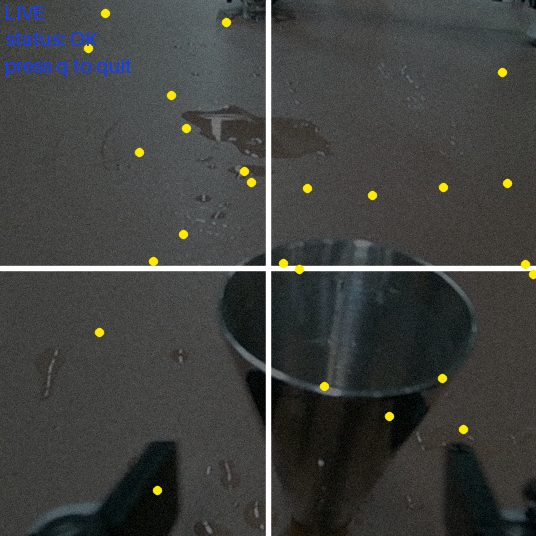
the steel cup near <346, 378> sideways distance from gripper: Right by 1.0 cm.
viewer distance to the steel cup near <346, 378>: 13.1 cm.
